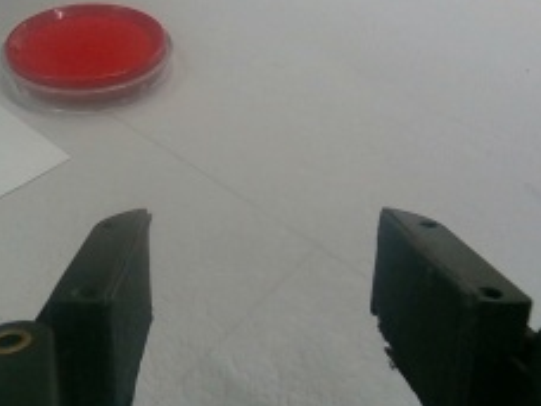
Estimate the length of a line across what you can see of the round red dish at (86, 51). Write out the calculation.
Real size ≈ 7.4 cm
Opposite edges: (3, 54), (167, 54)
Size in the image = 167 − 3 = 164 px
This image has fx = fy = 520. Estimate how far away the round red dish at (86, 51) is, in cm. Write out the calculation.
Depth = focal length × real size ÷ size in the image = 520 × 7.4 ÷ 164 = 23.5 cm
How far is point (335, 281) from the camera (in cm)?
17.1
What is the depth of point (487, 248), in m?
0.18
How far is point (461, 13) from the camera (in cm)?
31.2
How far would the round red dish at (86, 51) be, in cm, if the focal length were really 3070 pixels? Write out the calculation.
Depth = focal length × real size ÷ size in the image = 3070 × 7.4 ÷ 164 = 138.5 cm
